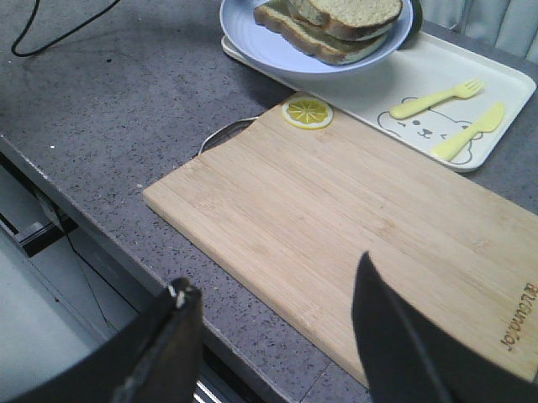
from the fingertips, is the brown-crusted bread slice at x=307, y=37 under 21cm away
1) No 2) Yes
1)
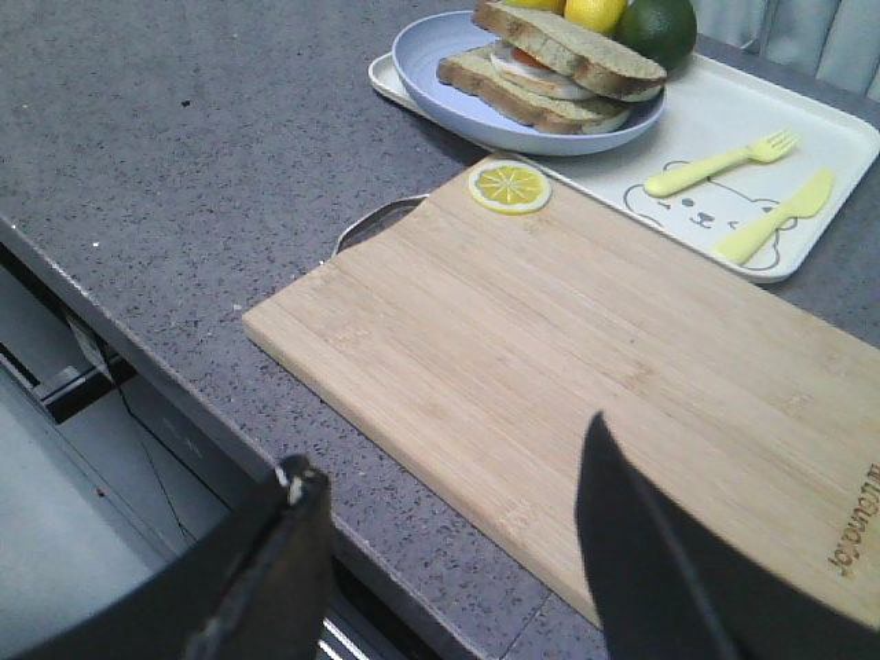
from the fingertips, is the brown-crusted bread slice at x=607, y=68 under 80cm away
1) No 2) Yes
2)
